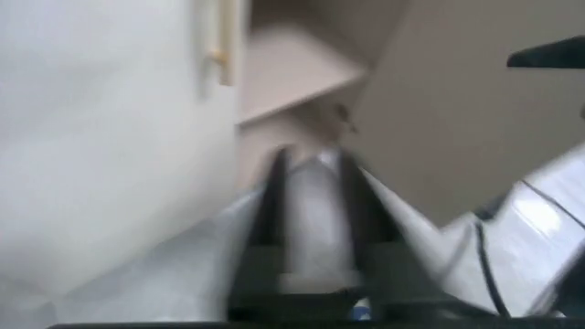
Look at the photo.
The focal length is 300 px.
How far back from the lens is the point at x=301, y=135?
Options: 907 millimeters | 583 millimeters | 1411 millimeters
907 millimeters
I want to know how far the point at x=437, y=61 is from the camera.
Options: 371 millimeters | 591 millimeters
591 millimeters
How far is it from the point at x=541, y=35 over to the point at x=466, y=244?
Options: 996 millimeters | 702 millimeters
702 millimeters
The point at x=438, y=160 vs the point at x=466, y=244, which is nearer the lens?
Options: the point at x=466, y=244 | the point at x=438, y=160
the point at x=438, y=160
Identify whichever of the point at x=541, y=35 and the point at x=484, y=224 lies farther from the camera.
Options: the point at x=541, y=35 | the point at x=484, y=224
the point at x=484, y=224
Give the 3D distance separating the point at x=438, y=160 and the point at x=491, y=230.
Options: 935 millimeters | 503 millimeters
503 millimeters
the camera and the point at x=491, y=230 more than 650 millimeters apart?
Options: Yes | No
Yes
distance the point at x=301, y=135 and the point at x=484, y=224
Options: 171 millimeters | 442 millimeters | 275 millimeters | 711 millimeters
711 millimeters
